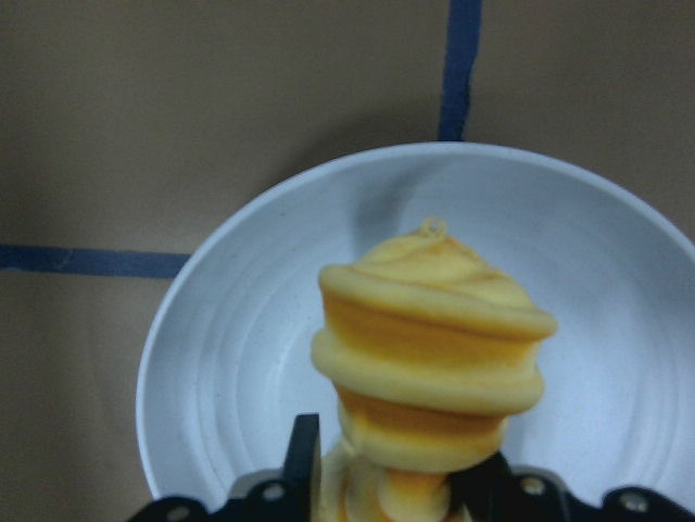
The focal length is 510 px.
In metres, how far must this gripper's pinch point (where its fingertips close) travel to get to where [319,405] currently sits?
0.04

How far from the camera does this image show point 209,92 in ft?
0.56

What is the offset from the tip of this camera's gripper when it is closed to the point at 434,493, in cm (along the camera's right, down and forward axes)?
(1.1, 0.4, -2.7)

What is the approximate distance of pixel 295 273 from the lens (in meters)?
0.18

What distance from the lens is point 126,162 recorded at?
0.18 m

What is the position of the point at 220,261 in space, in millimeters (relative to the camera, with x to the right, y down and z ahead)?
(-40, 0, 158)

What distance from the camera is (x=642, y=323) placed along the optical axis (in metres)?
0.17

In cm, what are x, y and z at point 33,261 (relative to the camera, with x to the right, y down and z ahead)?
(-12.1, 0.0, 19.3)

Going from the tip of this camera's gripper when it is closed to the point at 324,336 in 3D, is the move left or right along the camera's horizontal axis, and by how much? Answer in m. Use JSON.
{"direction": "left", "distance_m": 0.018}

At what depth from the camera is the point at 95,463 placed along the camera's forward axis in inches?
8.55

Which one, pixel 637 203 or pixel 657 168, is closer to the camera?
pixel 637 203

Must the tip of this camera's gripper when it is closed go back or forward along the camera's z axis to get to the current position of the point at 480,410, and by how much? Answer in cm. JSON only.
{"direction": "back", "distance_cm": 3.5}

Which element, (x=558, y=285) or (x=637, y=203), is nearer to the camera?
(x=637, y=203)

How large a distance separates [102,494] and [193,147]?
0.16 metres

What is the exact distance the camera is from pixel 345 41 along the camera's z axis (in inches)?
6.33

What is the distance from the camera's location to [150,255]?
0.19 m

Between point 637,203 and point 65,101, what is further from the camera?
point 65,101

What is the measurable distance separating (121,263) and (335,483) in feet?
0.37

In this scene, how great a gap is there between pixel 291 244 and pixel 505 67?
0.289 ft

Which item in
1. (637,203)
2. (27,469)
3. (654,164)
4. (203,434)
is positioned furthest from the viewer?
(27,469)

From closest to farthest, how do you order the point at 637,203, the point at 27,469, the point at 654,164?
the point at 637,203 → the point at 654,164 → the point at 27,469

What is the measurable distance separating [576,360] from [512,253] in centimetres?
4.8

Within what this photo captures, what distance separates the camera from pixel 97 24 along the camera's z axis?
167mm

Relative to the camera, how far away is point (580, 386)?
0.606 ft

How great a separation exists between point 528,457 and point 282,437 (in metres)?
0.10

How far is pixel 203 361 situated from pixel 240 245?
2.04 inches

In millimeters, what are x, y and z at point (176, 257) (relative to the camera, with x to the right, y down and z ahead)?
(-64, -1, 187)
